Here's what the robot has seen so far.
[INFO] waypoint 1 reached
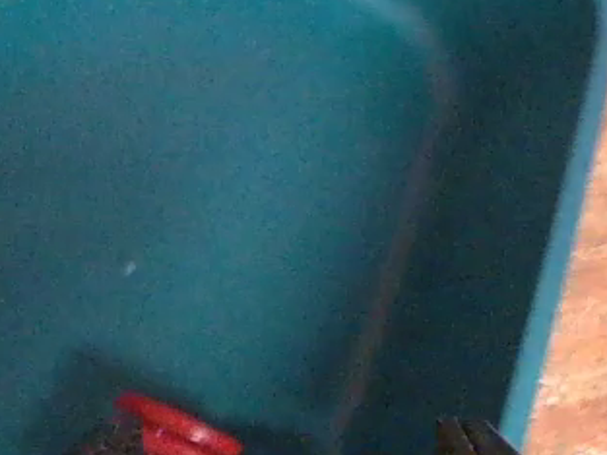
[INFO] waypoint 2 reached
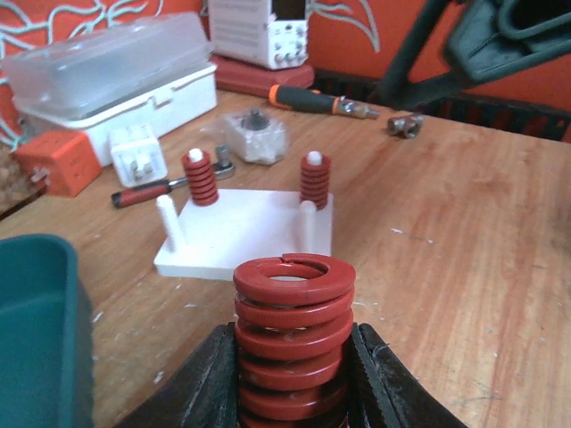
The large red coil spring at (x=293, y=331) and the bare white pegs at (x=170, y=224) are 249 mm apart.
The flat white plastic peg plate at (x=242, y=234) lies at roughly 340 mm from the camera.
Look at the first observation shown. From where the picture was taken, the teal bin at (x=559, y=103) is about 175 mm away.
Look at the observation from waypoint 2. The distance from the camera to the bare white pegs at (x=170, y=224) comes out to 298 mm.
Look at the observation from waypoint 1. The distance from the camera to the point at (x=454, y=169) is 213 mm.
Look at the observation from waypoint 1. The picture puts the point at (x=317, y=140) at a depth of 215 mm.
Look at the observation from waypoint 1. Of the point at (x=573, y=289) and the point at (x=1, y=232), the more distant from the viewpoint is the point at (x=573, y=289).
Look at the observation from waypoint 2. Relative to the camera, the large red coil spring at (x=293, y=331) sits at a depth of 73 mm.
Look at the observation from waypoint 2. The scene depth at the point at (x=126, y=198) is 396 mm.
